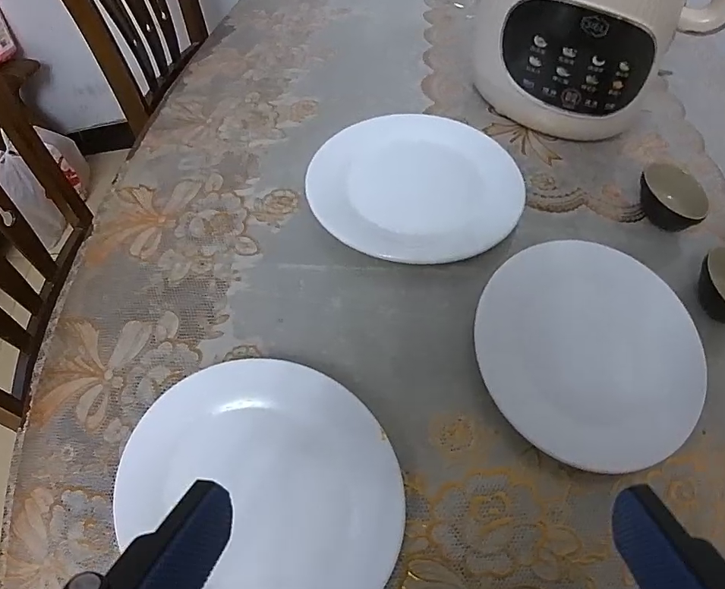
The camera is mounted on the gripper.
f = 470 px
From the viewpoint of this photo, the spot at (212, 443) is 8.8 in away.
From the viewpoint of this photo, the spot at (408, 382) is 9.7 in away.
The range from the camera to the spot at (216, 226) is 12.4 in.
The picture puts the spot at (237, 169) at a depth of 13.6 in.
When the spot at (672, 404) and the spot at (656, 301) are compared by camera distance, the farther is the spot at (656, 301).
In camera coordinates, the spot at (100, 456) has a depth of 8.9 in.
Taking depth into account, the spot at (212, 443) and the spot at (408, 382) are 4.3 in apart.
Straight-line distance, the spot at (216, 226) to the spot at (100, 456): 6.7 in.
